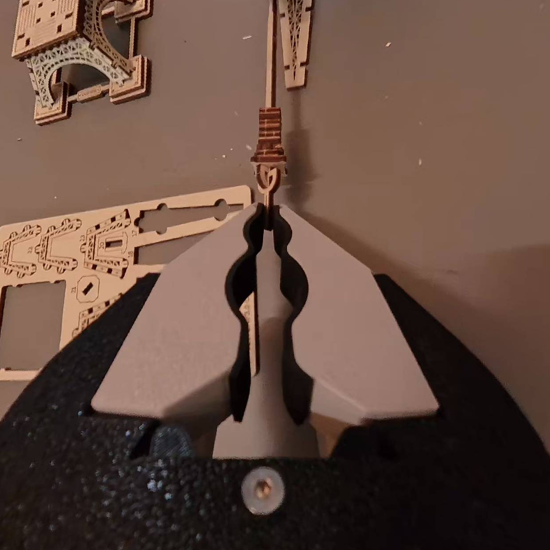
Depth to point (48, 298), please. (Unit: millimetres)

about 198 millimeters

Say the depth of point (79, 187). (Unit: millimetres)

about 205 millimeters

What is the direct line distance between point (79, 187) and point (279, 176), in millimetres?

about 134 millimeters

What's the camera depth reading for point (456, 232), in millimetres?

about 146 millimeters

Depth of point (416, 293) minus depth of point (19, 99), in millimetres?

about -87 millimeters

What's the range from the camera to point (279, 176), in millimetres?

about 144 millimeters

